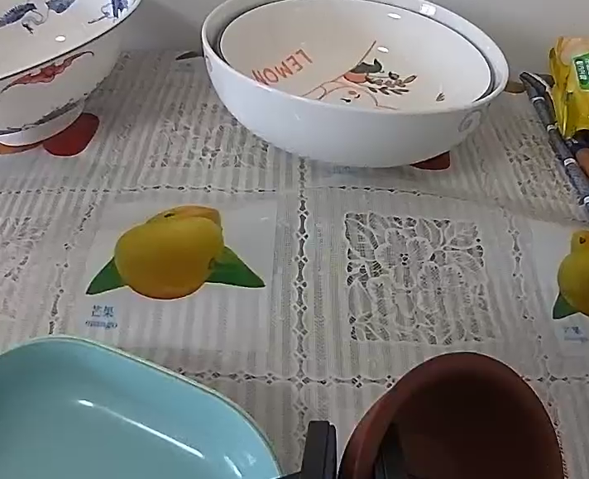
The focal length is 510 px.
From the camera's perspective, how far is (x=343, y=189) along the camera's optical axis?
0.977 ft

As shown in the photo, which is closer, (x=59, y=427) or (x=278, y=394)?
(x=59, y=427)

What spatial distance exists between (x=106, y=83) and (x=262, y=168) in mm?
170

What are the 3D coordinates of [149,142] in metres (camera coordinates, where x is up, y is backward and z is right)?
(0.065, -0.326, -0.096)

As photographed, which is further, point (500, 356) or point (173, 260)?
point (173, 260)

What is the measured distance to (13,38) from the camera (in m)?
0.35

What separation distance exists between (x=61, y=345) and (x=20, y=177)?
6.59 inches

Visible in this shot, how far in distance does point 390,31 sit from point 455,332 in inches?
9.78

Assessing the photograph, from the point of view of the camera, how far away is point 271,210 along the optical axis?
28.3cm

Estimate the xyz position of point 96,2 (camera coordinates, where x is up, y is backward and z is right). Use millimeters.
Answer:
(190, -350, -158)

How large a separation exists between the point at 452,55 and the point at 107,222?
0.854ft

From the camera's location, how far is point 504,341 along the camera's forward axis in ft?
0.78

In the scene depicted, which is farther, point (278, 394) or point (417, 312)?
point (417, 312)

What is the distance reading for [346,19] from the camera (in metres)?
0.38

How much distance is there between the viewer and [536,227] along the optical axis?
28.5cm

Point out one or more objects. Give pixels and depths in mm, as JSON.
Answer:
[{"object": "table", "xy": [324, 263], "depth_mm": 264}, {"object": "blue plate", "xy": [59, 478], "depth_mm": 171}, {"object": "crane bowl", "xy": [26, 56], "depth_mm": 358}, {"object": "brown dish", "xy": [473, 462], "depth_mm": 121}, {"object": "white nested bowl", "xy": [357, 89], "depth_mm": 357}]

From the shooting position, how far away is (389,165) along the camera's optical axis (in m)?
0.29

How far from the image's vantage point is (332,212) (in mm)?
286
